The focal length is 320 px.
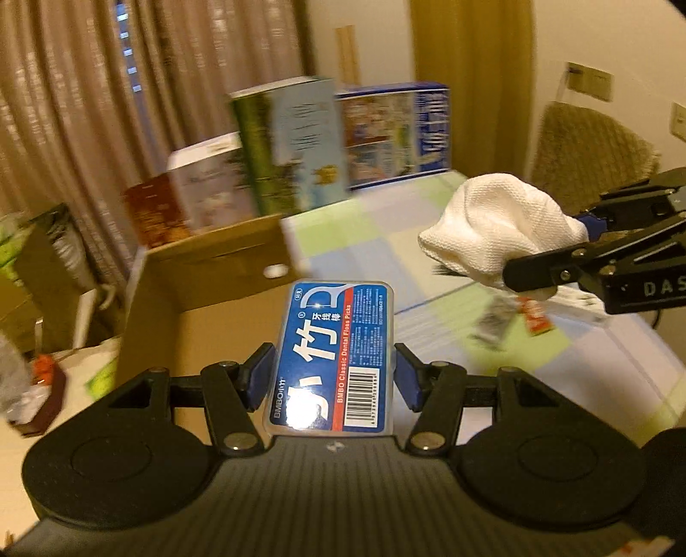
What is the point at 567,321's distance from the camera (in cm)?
37.6

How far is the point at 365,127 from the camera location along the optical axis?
642 mm

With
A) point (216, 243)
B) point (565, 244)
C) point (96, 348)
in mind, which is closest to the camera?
point (565, 244)

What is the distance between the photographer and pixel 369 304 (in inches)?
6.04

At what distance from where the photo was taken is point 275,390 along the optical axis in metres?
0.130

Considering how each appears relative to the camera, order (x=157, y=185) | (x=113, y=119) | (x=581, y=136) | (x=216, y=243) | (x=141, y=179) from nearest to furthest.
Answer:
(x=216, y=243)
(x=157, y=185)
(x=581, y=136)
(x=113, y=119)
(x=141, y=179)

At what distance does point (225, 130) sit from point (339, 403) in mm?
1485

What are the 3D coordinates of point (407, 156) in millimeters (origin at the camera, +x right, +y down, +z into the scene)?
(171, -270, 708)

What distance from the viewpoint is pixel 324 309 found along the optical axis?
15.3 centimetres

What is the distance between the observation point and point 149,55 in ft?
3.152

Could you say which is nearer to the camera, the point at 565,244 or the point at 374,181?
the point at 565,244

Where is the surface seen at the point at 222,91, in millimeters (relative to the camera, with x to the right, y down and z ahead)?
(-501, -802, 1207)

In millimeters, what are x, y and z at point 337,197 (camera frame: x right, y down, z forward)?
(6, -161, 684)

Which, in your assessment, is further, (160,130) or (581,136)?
(160,130)

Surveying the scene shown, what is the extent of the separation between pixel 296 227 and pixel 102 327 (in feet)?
3.703

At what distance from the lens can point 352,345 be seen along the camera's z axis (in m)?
0.141

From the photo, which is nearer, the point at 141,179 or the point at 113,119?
the point at 113,119

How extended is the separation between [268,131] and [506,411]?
1.904 ft

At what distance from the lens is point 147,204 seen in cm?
53.4

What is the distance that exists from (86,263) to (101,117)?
0.715 metres

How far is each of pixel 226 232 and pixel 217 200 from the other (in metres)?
0.200

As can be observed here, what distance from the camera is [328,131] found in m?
0.585

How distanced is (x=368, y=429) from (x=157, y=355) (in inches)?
13.68
